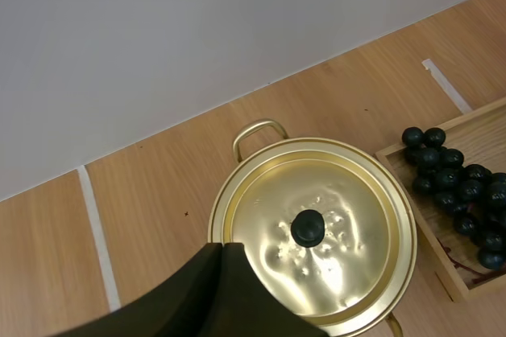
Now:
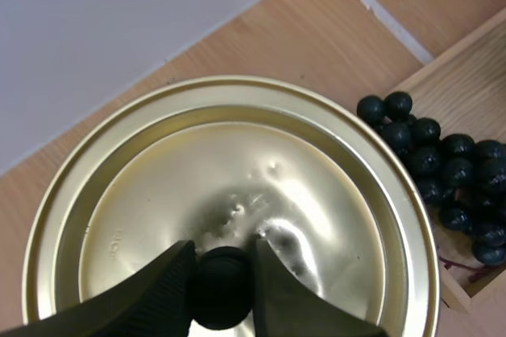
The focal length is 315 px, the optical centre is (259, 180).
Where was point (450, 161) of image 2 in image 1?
[466, 180]
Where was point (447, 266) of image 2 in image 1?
[456, 266]
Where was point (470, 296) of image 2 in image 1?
[469, 288]
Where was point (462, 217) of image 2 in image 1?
[470, 225]
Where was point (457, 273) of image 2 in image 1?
[463, 274]
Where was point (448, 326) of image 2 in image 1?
[449, 315]
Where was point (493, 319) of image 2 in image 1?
[490, 319]
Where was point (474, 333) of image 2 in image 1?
[472, 326]
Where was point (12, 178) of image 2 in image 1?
[152, 142]
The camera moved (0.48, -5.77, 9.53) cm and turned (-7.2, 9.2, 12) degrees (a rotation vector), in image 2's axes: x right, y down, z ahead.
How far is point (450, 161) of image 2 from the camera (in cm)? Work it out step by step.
Match in image 1: (466, 180)
Lens distortion: small
Without the rotation = (466, 180) rotated by (7.2, -9.2, -12) degrees = (395, 107)
Parallax in x = 395 - 450 = -55 px
Pixels from centre = 395 - 259 = 136 px
Depth = (focal length × move right - pixels from centre × move ahead) / parallax = (315 × 0.48 - 136 × 9.53) / (-55) = (151.2 - 1296.08) / (-55) = -1144.88 / (-55) = 20.8 cm
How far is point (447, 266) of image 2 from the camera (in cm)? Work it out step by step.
Match in image 1: (456, 266)
Lens distortion: small
Without the rotation = (456, 266) rotated by (7.2, -9.2, -12) degrees = (397, 186)
Parallax in y = 186 - 266 = -80 px
Pixels from centre = 186 - 180 = 6 px
Depth = (focal length × move down - pixels from centre × move ahead) / parallax = (315 × (-5.77) - 6 × 9.53) / (-80) = (-1817.55 - 57.18) / (-80) = -1874.73 / (-80) = 23.4 cm
